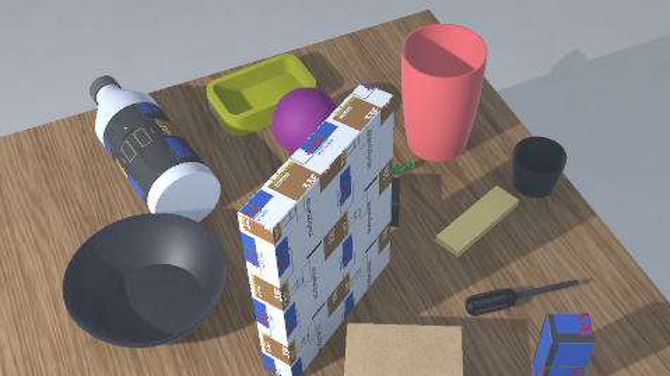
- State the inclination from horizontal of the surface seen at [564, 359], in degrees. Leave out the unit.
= 90
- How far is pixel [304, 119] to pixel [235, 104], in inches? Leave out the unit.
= 5.0
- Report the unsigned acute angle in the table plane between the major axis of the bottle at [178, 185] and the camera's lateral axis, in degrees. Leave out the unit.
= 57
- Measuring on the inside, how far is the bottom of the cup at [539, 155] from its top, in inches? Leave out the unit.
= 1.2
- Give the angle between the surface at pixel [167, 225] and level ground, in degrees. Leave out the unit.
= 63
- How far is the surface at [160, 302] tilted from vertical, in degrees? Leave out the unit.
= 90
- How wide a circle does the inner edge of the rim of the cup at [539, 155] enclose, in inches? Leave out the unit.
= 1.9
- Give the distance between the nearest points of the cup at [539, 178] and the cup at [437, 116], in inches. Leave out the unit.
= 1.8
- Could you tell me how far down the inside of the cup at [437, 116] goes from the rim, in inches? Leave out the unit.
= 4.4
